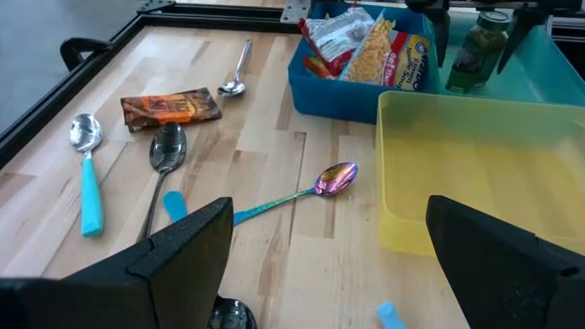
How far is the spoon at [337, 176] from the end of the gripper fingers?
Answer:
The fingertips are 254 millimeters from the spoon at [337, 176].
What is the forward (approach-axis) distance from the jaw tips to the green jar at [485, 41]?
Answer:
Approx. 373 millimeters.
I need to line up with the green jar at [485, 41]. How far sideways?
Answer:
Estimate: 242 millimeters to the right.
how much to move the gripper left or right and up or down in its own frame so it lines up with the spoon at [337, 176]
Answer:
In gripper coordinates, pointing the fingers straight at the spoon at [337, 176] calls for a shift of 29 millimeters to the right and 93 millimeters down.
